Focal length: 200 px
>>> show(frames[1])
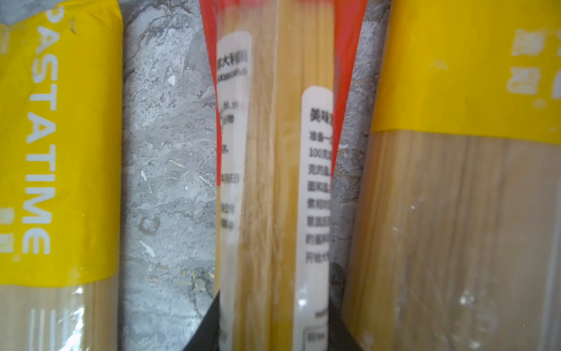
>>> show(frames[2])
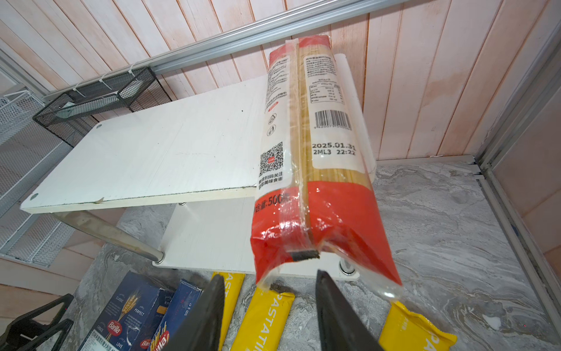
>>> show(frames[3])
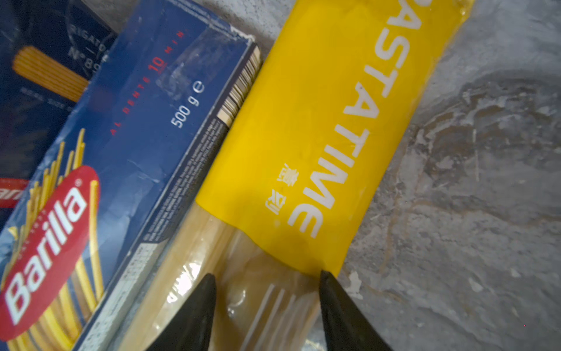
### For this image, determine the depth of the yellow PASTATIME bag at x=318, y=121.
I'd say 9.0 cm.

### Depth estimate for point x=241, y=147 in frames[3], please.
It's 9.7 cm away.

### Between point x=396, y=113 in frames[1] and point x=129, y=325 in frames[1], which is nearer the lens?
Point x=396, y=113 in frames[1] is nearer.

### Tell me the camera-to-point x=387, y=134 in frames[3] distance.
Roughly 9.3 cm from the viewpoint.

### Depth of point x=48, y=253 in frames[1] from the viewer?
10.5 cm, roughly.

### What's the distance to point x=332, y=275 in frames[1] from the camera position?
Roughly 10.8 cm from the viewpoint.

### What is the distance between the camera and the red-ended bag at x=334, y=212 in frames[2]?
I'd estimate 11.5 cm.

